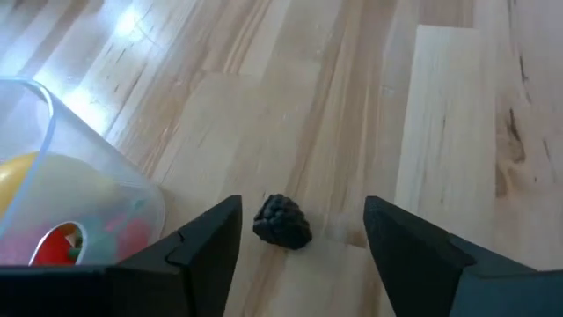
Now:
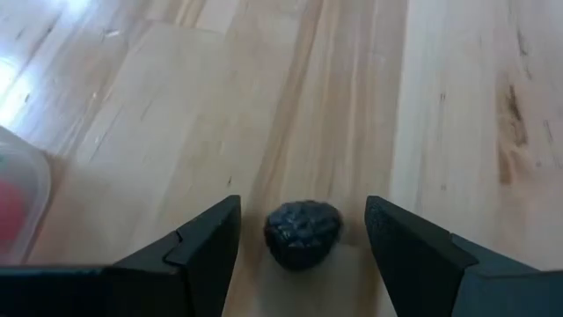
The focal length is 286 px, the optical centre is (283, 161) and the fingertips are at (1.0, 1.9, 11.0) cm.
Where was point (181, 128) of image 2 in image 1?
[228, 152]
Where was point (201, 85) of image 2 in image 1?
[242, 119]
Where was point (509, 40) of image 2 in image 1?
[511, 67]
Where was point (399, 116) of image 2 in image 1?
[404, 140]
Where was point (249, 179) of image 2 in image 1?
[279, 192]
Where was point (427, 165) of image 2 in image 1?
[428, 181]
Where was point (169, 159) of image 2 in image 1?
[219, 177]
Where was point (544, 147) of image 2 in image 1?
[541, 164]
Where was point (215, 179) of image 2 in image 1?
[253, 192]
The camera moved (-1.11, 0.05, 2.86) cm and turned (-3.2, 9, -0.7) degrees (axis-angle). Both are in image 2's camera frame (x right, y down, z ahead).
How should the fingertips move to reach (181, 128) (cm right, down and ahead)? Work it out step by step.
Same point in image 1: (228, 152)
Lens distortion: small
Corrected for the turn = (228, 152) rotated by (3.2, -9, 0.7) degrees = (179, 134)
Shift in y = 134 - 128 = 6 px, too small to triangulate
Depth by eye: about 11.6 cm
Right of the camera = (x - centre x) * depth / focal length = (181 - 283) * 11.6 / 286 = -4.1 cm
Down from the camera = (y - centre y) * depth / focal length = (128 - 161) * 11.6 / 286 = -1.3 cm
From the fingertips = (right, down, depth) - fingertips = (-4.1, -1.3, 11.6) - (1.0, 1.9, 11.0) = (-5.1, -3.2, 0.6) cm
Between the fingers? no
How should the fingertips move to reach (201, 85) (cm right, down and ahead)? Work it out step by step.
Same point in image 1: (242, 119)
Lens distortion: small
Corrected for the turn = (242, 119) rotated by (3.2, -9, 0.7) degrees = (195, 100)
Shift in y = 100 - 85 = 15 px
Pixels from centre = 100 - 161 = -61 px
Depth = (focal length * move down - pixels from centre * move ahead) / shift = (286 * 0.05 - (-61) * 2.86) / 15 = (14.3 - (-174.46)) / 15 = 188.76 / 15 = 12.6 cm
Right of the camera = (x - centre x) * depth / focal length = (201 - 283) * 12.6 / 286 = -3.6 cm
Down from the camera = (y - centre y) * depth / focal length = (85 - 161) * 12.6 / 286 = -3.3 cm
From the fingertips = (right, down, depth) - fingertips = (-3.6, -3.3, 12.6) - (1.0, 1.9, 11.0) = (-4.6, -5.2, 1.6) cm
Between the fingers? no
